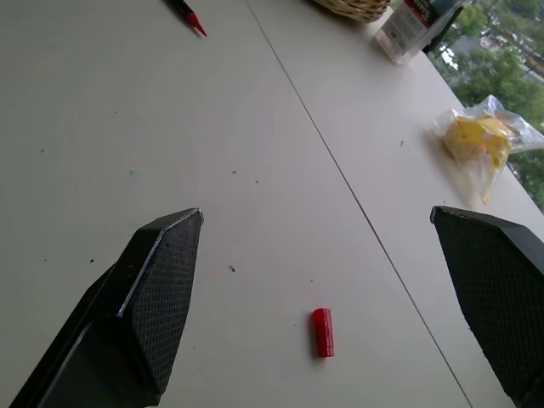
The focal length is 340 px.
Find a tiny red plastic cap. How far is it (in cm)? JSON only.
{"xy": [321, 318], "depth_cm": 20.9}
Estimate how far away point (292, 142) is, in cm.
29.3
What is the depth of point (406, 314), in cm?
25.1
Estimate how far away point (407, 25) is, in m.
0.479
